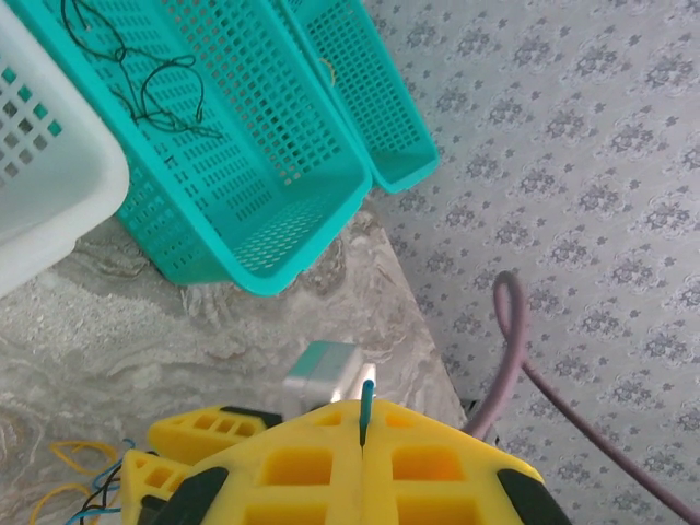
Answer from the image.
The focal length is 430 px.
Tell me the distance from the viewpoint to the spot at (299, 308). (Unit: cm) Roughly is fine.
47 cm

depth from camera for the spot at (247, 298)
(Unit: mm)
414 mm

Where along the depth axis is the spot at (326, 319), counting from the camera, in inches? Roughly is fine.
19 in

